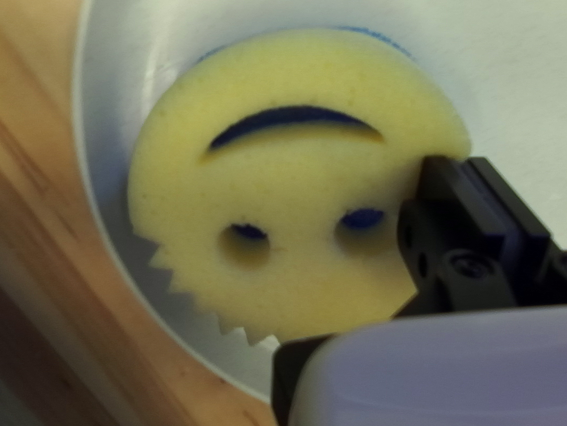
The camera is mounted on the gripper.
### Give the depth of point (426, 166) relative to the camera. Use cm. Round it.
15 cm

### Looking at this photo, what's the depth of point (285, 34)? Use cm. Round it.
14 cm

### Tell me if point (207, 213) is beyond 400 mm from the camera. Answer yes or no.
no

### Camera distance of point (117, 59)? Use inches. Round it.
7 in

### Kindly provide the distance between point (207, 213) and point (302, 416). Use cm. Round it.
10 cm

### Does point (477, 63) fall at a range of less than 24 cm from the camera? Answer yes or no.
yes

